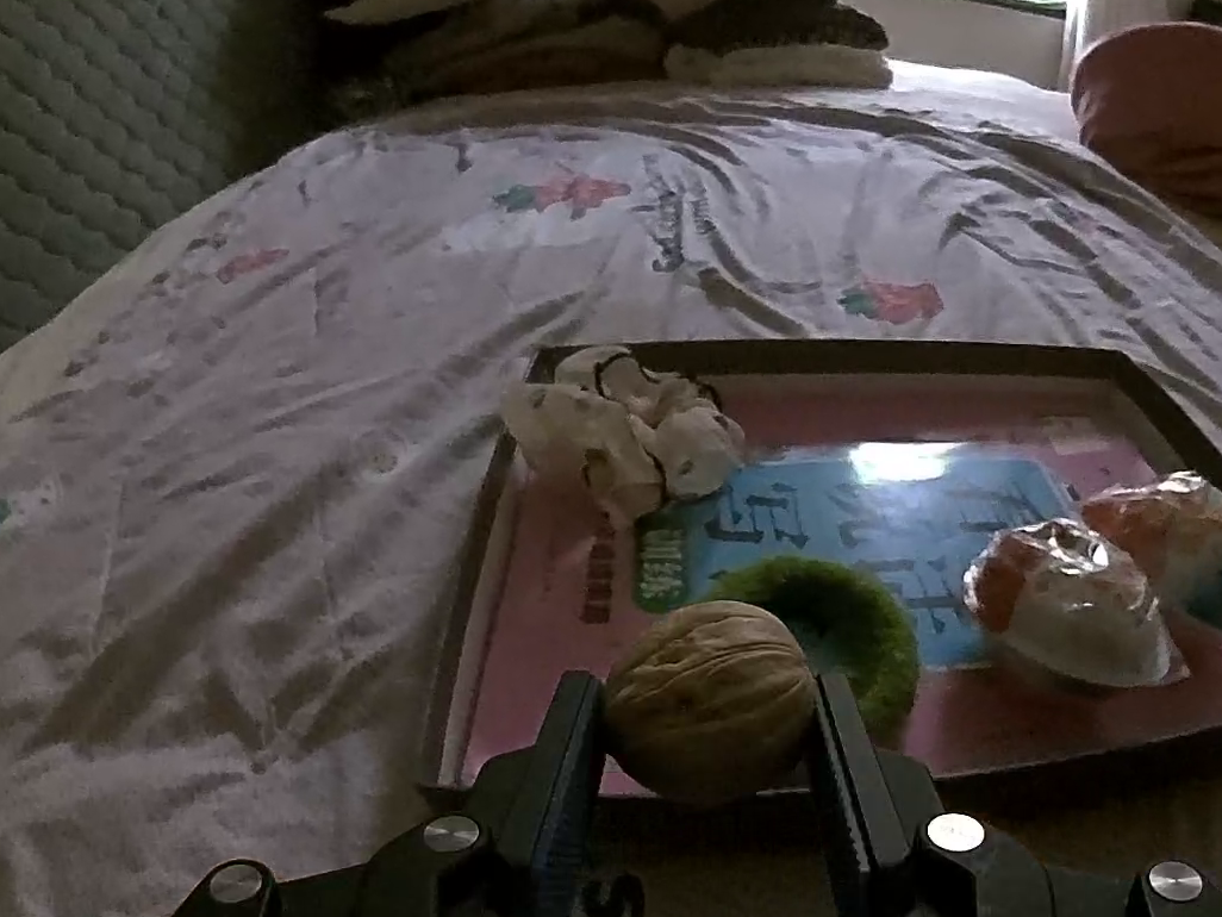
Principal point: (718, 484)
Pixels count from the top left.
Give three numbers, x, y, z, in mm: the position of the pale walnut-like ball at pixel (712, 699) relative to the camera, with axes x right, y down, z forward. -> 0, 28, 104
